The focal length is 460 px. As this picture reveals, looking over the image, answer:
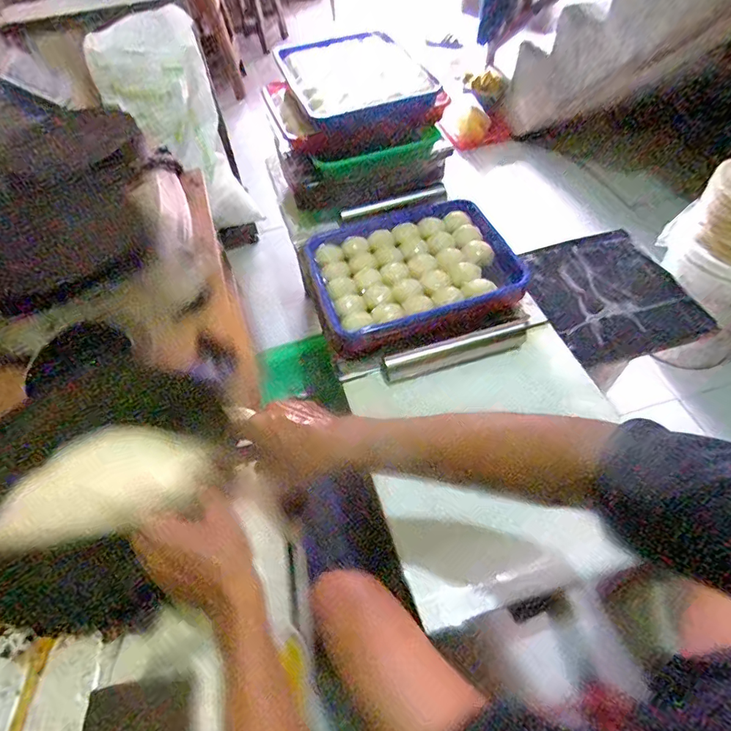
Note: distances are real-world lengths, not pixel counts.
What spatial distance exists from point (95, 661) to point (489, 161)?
6.700ft

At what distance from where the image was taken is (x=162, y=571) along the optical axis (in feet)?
1.836

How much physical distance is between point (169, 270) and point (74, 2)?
1.136 metres

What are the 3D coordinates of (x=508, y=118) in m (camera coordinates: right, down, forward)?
(0.570, -0.985, 1.848)

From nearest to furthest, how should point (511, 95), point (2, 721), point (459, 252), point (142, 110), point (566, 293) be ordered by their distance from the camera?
1. point (2, 721)
2. point (459, 252)
3. point (566, 293)
4. point (142, 110)
5. point (511, 95)

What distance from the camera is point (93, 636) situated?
0.510 metres

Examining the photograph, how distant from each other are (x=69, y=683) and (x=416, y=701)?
1.193 ft

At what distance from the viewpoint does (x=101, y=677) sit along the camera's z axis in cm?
48.5

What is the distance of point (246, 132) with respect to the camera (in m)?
2.208

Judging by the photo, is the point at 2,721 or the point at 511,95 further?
the point at 511,95

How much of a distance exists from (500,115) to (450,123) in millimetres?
212

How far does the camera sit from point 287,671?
515 mm

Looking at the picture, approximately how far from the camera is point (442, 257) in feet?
2.824

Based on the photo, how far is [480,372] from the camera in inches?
30.32

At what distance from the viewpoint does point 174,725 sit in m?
0.461

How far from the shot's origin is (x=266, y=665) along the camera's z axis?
20.26 inches

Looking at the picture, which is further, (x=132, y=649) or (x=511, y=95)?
(x=511, y=95)

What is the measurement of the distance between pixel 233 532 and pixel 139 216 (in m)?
0.950

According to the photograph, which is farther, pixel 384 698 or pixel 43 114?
pixel 43 114

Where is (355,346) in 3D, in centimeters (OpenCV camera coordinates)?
(-1.7, -3.2, 77.7)

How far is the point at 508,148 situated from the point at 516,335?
4.655 feet

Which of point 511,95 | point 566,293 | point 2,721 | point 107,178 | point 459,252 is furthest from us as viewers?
point 511,95

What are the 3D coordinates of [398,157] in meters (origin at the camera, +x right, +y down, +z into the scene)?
(0.064, -0.407, 0.904)
